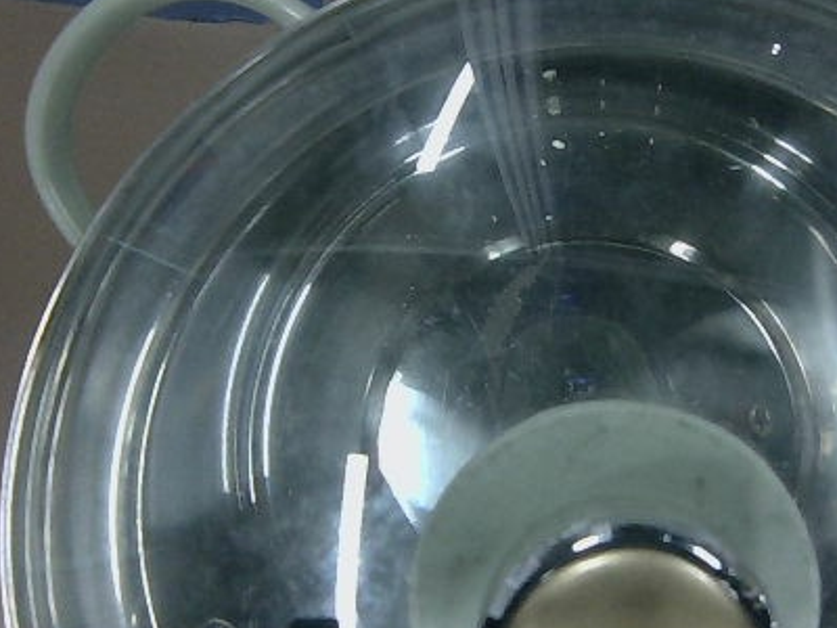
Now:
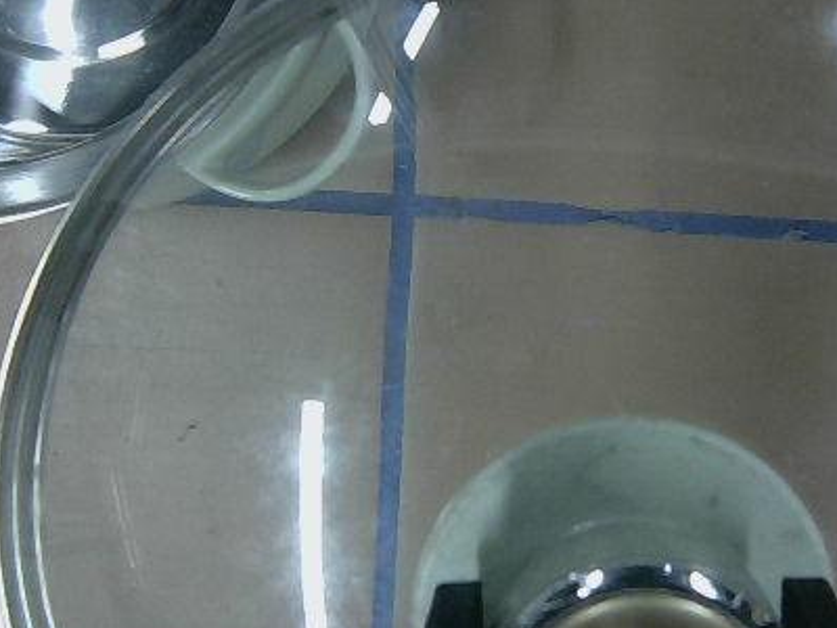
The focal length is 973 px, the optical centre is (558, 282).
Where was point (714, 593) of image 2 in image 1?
moved
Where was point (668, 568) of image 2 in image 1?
moved
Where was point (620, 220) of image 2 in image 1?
out of view
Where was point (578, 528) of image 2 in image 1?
moved
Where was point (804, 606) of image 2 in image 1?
on the gripper
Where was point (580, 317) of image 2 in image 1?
out of view
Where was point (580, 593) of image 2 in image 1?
moved
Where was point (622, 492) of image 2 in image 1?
moved
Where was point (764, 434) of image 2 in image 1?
out of view
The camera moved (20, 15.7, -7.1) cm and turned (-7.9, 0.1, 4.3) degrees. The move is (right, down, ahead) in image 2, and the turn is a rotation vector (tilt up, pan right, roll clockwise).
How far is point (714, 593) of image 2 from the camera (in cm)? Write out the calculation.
Match in image 1: it moved, so can't triangulate
Depth ≈ 13.2 cm
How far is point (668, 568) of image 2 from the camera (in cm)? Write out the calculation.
Match in image 1: it moved, so can't triangulate
Depth ≈ 13.3 cm
